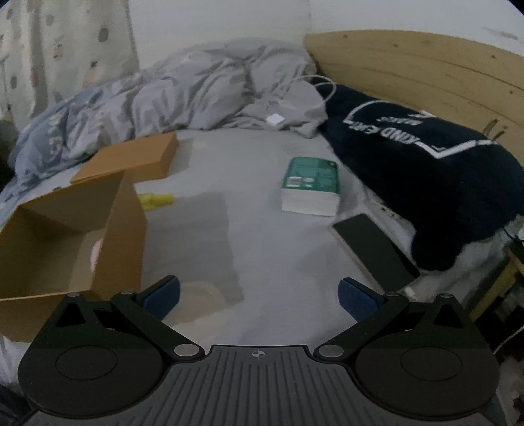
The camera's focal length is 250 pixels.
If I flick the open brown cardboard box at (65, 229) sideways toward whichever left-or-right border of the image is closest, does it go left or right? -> left
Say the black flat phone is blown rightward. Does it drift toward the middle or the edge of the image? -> the edge
